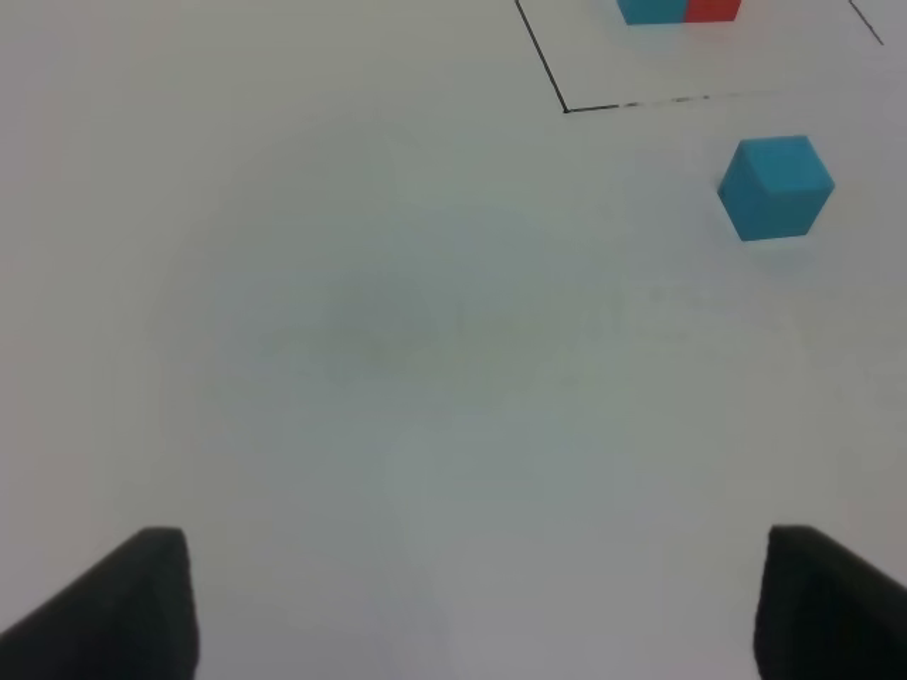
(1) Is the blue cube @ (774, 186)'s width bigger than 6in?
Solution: nope
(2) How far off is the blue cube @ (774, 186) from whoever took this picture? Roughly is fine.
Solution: Close to 44cm.
